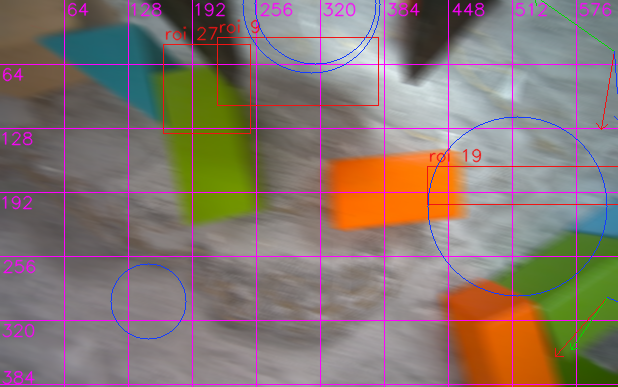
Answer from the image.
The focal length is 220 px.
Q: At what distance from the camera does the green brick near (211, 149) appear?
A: 0.091 meters
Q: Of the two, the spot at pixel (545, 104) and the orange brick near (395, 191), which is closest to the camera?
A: the orange brick near (395, 191)
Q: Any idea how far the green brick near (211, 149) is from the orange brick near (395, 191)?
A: 0.082 meters
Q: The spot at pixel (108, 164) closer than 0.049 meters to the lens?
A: no
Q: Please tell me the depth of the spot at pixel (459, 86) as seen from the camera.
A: 0.129 meters
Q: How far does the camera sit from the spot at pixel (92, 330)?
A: 0.118 meters
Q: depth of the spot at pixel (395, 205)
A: 0.099 meters
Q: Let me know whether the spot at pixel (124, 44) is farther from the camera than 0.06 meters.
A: yes
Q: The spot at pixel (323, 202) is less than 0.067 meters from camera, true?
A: no
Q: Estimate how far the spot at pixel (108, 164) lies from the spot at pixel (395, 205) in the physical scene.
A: 0.152 meters
